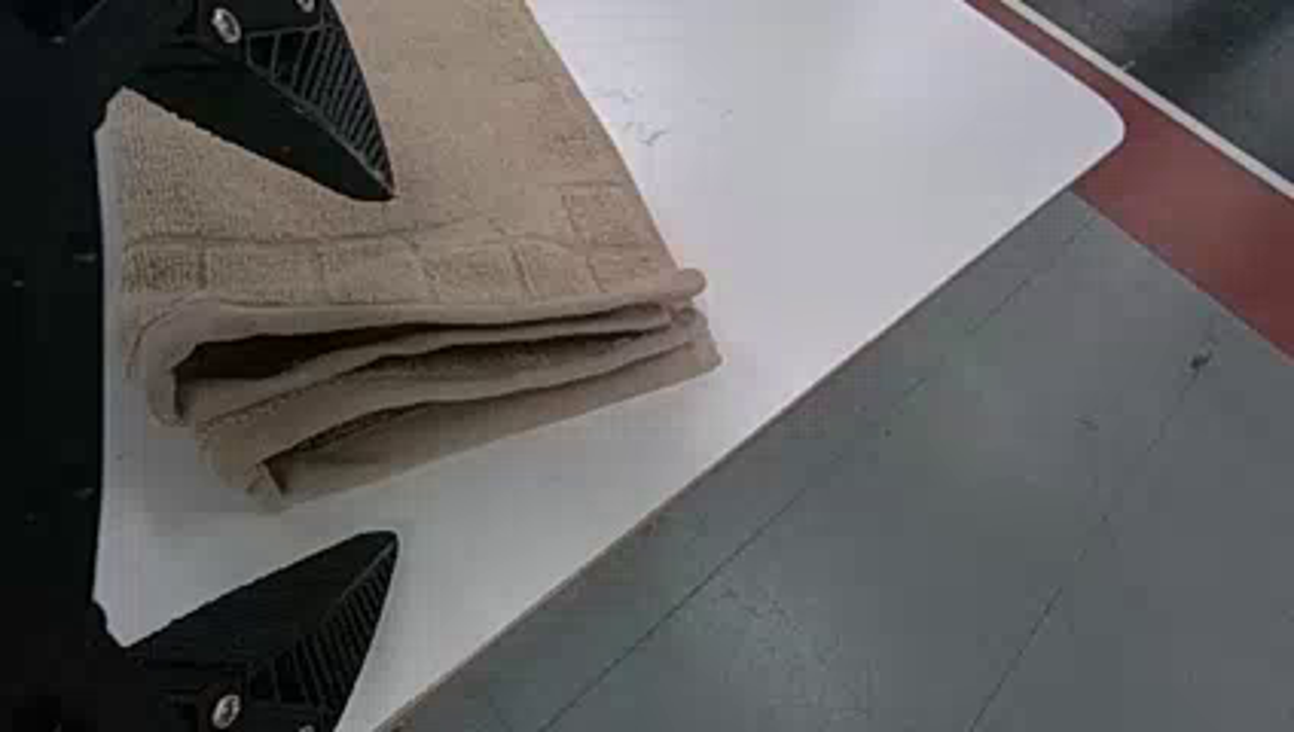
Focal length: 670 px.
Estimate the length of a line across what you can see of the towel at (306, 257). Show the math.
Real span ≈ 18.8 cm
Opposite edges: (121, 318), (617, 157)
Span in pixels = √((617 - 121)² + (318 - 157)²) = 521 px
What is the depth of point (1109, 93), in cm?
233.9
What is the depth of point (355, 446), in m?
0.202
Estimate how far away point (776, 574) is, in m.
1.110
